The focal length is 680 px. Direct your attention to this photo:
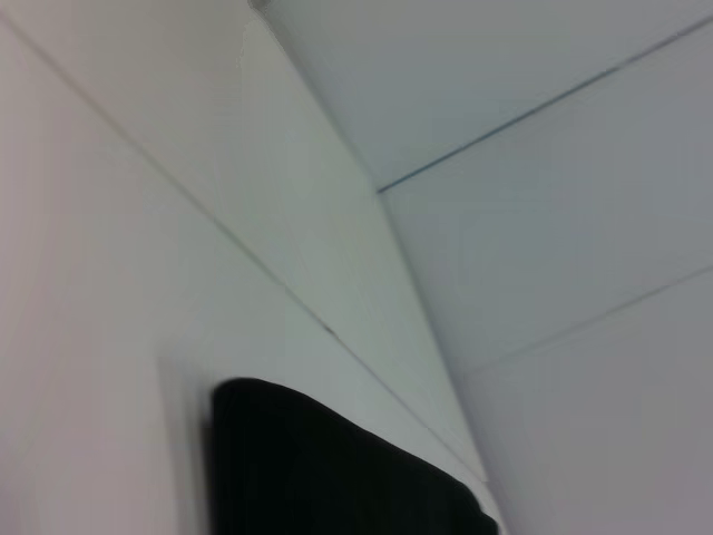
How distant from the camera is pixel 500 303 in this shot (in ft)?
3.236

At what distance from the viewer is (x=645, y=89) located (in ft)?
3.416

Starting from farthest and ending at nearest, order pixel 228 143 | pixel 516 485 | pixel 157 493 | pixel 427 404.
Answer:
pixel 516 485 → pixel 427 404 → pixel 228 143 → pixel 157 493

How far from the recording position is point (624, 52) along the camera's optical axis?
41.81 inches

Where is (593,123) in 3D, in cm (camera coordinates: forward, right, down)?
(105.2, 37.4, -22.8)

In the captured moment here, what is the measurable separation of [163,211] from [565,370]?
2.282 feet

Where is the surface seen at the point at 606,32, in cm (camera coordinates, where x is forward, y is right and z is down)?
(103.2, 38.7, -36.0)

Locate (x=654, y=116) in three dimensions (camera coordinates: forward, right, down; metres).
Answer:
(1.015, 0.451, -0.230)

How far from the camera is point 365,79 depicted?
3.321ft

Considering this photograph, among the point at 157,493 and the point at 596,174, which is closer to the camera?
the point at 157,493

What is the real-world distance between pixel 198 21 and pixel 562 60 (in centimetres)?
65.8

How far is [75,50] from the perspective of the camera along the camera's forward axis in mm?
339

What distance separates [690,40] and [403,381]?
756 mm

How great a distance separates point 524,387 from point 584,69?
0.512 m

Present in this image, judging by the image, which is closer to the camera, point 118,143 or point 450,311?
point 118,143

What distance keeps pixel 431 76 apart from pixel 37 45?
2.599 ft

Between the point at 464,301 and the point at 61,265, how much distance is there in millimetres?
817

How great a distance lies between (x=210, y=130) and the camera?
0.477m

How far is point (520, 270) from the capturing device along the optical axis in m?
0.995

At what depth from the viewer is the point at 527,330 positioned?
0.951 metres

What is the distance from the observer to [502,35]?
3.295 ft

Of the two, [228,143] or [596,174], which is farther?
[596,174]

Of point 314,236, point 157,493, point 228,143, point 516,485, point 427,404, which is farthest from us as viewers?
point 516,485
